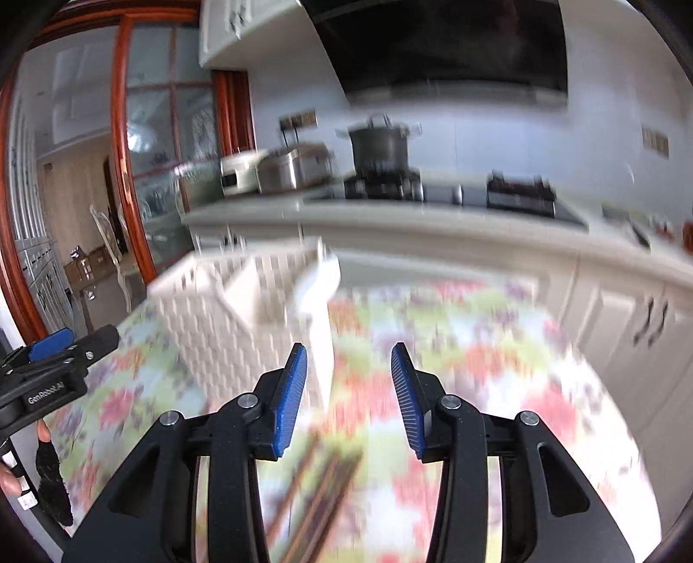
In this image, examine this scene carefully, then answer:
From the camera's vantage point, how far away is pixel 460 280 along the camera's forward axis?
23.54 inches

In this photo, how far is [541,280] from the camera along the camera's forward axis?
1.592 feet

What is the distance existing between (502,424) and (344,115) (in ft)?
4.397

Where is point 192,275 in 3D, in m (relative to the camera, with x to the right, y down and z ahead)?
(-0.162, -0.011, 0.243)

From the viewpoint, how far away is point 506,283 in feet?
1.437

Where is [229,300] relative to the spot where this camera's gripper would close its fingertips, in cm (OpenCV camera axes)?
(-9.9, -2.5, 7.7)

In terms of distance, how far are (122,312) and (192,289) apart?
280.2 centimetres

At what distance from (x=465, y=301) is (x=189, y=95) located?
5.614 feet

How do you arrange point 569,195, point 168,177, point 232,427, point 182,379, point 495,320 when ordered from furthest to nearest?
point 168,177 → point 569,195 → point 495,320 → point 182,379 → point 232,427

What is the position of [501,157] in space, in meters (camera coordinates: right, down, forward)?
(0.610, -0.514, 0.849)

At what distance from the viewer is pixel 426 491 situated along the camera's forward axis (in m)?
0.161

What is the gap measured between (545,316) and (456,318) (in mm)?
156

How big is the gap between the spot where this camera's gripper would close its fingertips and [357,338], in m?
0.225

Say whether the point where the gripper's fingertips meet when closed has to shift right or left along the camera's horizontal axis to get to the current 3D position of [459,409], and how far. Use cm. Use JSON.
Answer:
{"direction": "right", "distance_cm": 3.3}

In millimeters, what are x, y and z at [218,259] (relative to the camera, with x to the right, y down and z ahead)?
(-137, -28, 257)

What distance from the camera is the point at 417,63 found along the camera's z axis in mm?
698

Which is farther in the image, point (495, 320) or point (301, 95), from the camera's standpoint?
point (301, 95)

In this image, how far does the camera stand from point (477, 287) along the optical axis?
0.435 meters

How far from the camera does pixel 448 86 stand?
734 millimetres

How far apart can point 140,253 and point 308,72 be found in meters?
1.256

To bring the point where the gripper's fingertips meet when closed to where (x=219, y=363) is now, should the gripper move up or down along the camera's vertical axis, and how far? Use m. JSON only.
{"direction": "down", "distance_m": 0.035}

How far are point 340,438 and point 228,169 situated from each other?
1.262m

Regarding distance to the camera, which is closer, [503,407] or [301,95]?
[503,407]

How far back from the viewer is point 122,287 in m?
1.827

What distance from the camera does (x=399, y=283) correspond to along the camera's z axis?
2.267 ft

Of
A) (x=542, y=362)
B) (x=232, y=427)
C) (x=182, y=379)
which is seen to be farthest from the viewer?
(x=182, y=379)

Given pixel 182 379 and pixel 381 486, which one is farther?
pixel 182 379
